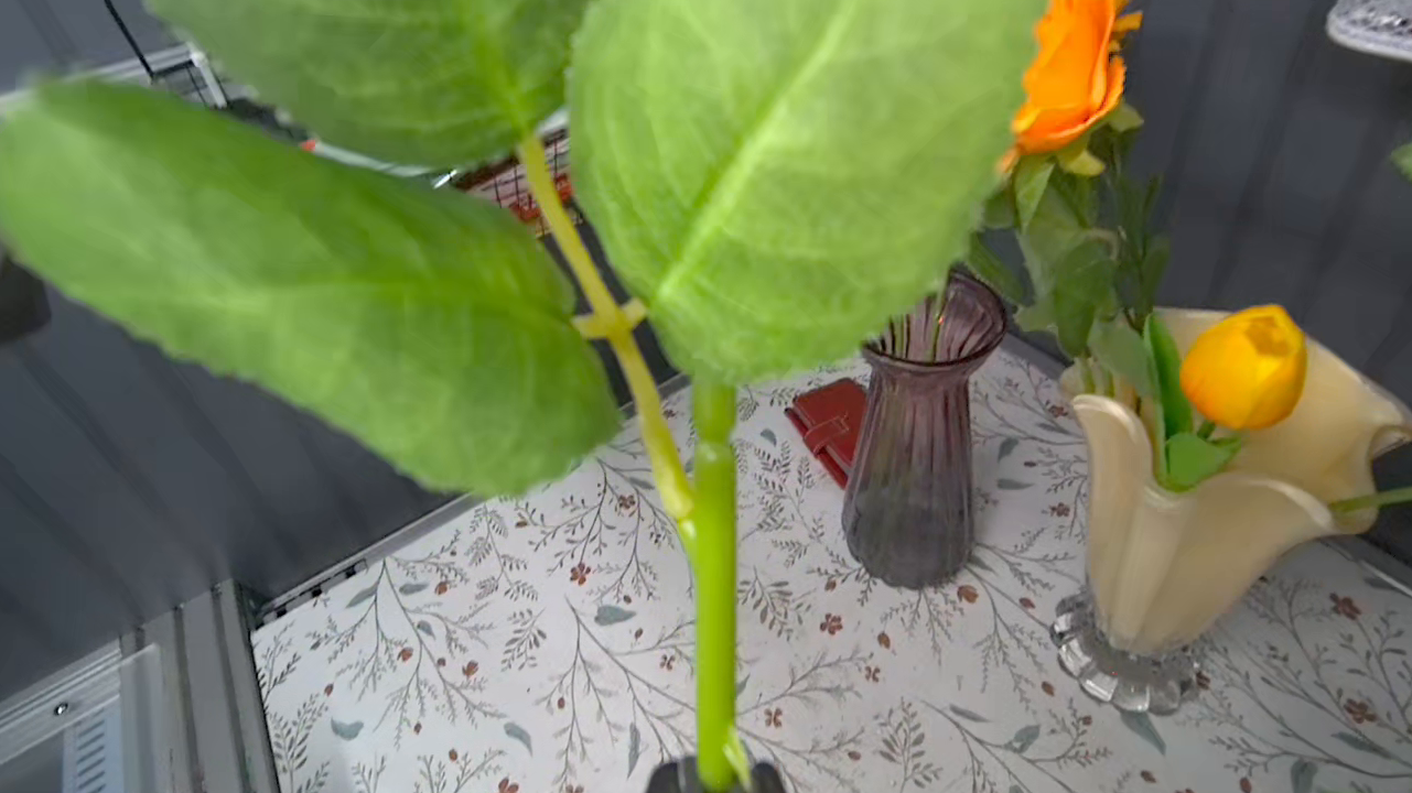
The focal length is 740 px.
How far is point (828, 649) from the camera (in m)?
0.543
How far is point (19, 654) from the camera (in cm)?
58.1
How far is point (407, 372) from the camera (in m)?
0.061
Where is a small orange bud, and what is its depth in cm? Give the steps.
Location: (1245, 368)
Opposite edges: (1218, 321), (1279, 422)
Size in the image = √((1279 - 1218)² + (422 - 321)²) = 118 px
True size ≈ 3.6 cm
Distance from the camera = focal length × true size / size in the image = 740 × 3.6 / 118 = 22.6 cm
